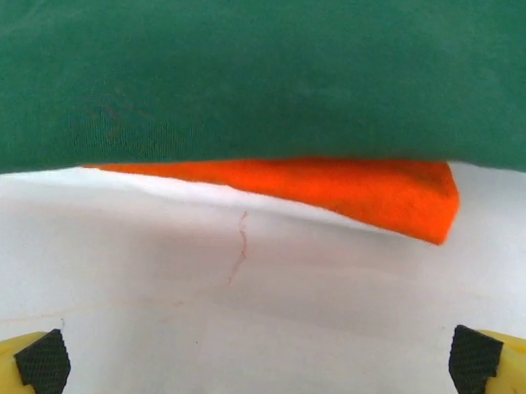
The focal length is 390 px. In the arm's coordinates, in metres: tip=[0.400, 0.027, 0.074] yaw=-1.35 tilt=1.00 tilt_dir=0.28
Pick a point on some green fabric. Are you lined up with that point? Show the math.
Green fabric: pixel (83, 66)
Going straight down, the gripper lands at: (272, 382)
Offset right in the picture ≈ -0.058 m
Offset up in the picture ≈ 0.094 m
Picture right, in the arm's axes = (cos(yaw), sin(yaw)) = (cos(-1.35), sin(-1.35)) = (0.219, -0.976)
Picture up, in the arm's axes = (-sin(yaw), cos(yaw)) = (0.976, 0.219)
Move = offset right · picture right + offset up · picture up = -0.058 · (0.219, -0.976) + 0.094 · (0.976, 0.219) = (0.079, 0.077) m
Target = tip + move = (0.400, 0.027) + (0.079, 0.077) = (0.479, 0.104) m
Distance to move = √(0.079² + 0.077²) = 0.110 m
Lined up (within 0.02 m)? 0.110 ≥ 0.02, so no
